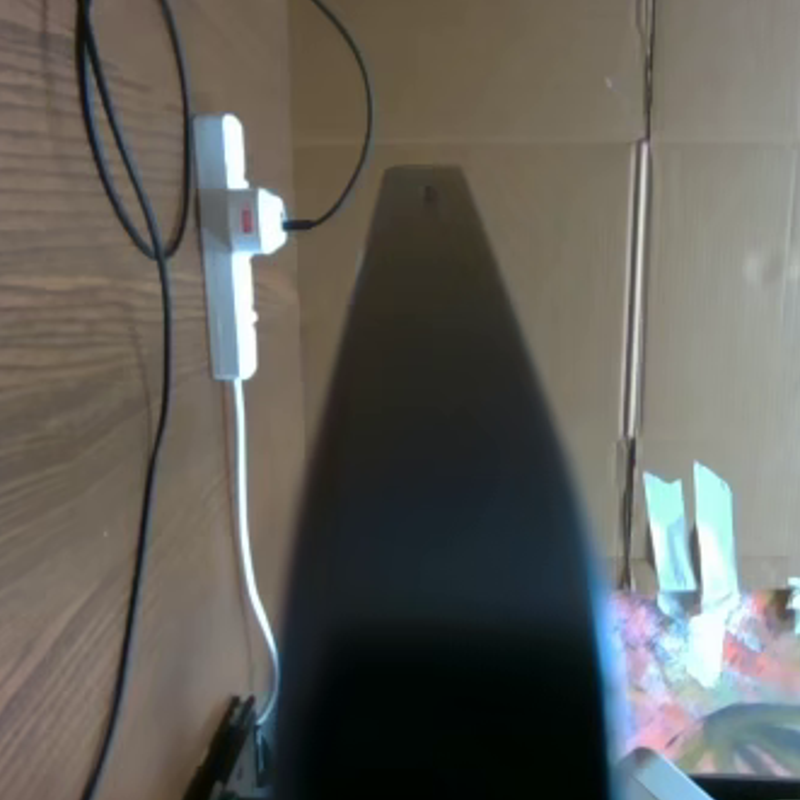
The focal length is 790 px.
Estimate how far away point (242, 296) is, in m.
0.632
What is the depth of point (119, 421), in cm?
45.8
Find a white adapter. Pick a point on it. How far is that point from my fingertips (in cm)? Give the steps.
Where the fingertips would meet: at (427, 710), depth: about 9.5 cm
White adapter: at (242, 213), depth: about 59.0 cm
Forward = object depth - fingertip depth = 59.0 - 9.5 = 49.5 cm
Right of the fingertips: about -14.3 cm
Down from the fingertips: about -19.8 cm
Straight-line distance = sqrt(forward^2 + right^2 + down^2) = sqrt(49.5^2 + (-14.3)^2 + (-19.8)^2) = 55.2 cm
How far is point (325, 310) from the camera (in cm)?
103.0
